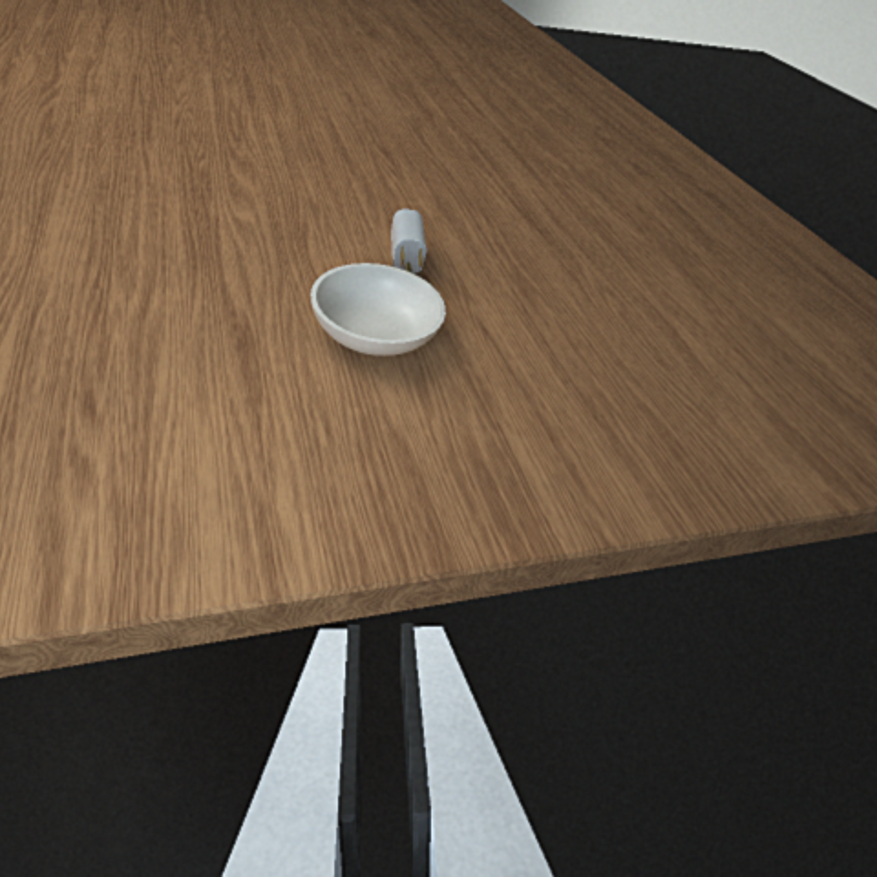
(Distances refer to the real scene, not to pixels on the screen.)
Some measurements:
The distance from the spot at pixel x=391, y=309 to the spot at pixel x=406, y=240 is 5.8 centimeters.
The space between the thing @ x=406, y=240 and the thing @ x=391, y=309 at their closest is 1.9 centimeters.
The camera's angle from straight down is 45 deg.
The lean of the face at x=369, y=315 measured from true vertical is 88 deg.
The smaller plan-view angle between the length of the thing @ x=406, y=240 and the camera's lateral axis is 85 deg.
